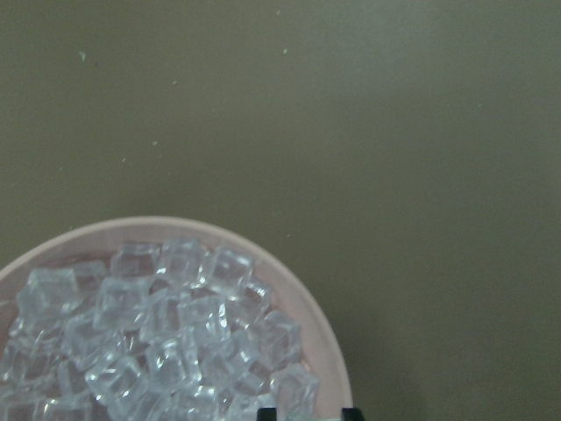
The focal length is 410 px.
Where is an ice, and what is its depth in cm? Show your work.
Position in the image: (294, 385)
Edge pixels: (272, 392), (317, 388)
Apparent size = √((317 − 272)² + (392 − 388)²) = 45 px
Real size ≈ 2.6 cm
Distance = focal length × real size / apparent size = 410 × 2.6 / 45 = 23.7 cm
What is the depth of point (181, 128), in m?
0.309
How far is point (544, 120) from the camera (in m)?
0.367
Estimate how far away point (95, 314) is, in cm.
21.7
